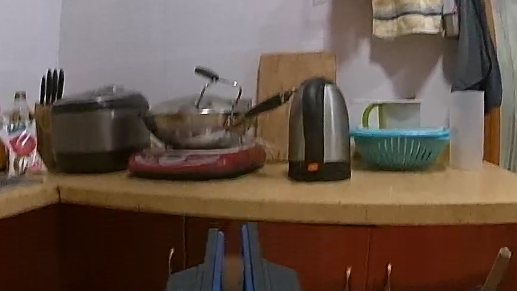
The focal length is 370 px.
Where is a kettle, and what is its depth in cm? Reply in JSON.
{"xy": [319, 132], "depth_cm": 76.5}
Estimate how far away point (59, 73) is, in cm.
115.3
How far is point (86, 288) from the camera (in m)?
0.847
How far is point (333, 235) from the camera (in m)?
0.618
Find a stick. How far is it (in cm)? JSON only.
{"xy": [498, 269], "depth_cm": 12.3}
